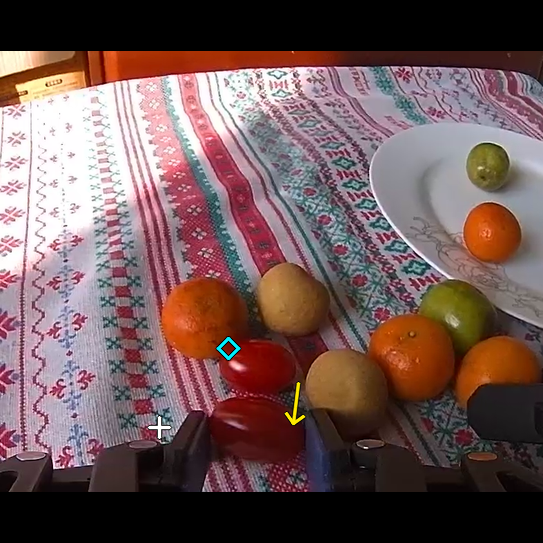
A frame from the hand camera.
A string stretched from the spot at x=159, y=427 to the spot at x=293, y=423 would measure 4.8cm.
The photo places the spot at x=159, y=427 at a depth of 17.1cm.
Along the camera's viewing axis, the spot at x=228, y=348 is 18.5cm out.
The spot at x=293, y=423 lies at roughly 15.9cm from the camera.
